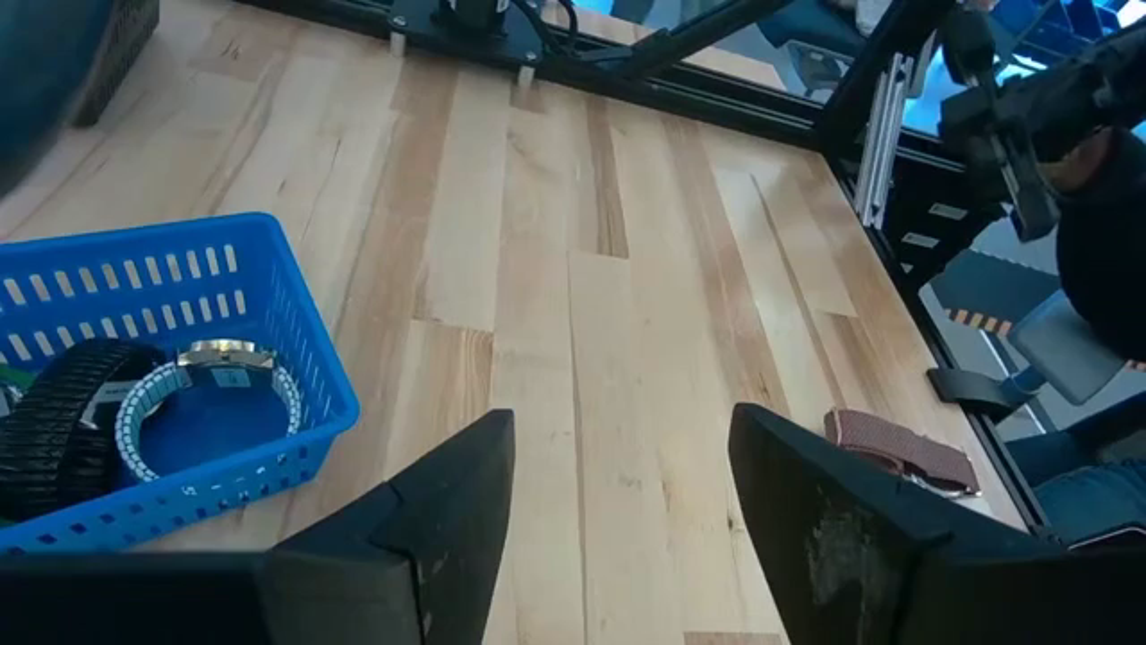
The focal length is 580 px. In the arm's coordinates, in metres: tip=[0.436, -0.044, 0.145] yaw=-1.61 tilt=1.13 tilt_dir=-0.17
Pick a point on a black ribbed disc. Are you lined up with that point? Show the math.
Black ribbed disc: at (56, 430)
Spot straight below the gripper: below the image
Error right in the image ~ -0.155 m
Error up in the image ~ 0.042 m
Image right, in the arm's axes = (cos(yaw), sin(yaw)) = (cos(-1.61), sin(-1.61)) = (-0.039, -0.999)
Image up, in the arm's axes = (-sin(yaw), cos(yaw)) = (0.999, -0.039)
Move = error right * image right + error up * image up = -0.155 * (-0.039, -0.999) + 0.042 * (0.999, -0.039) = (0.048, 0.153) m
Goal = tip + move = (0.436, -0.044) + (0.048, 0.153) = (0.484, 0.109) m
Distance to move = sqrt(0.048**2 + 0.153**2) = 0.160 m
Lined up (within 0.02 m)? 0.160 >= 0.02, so no
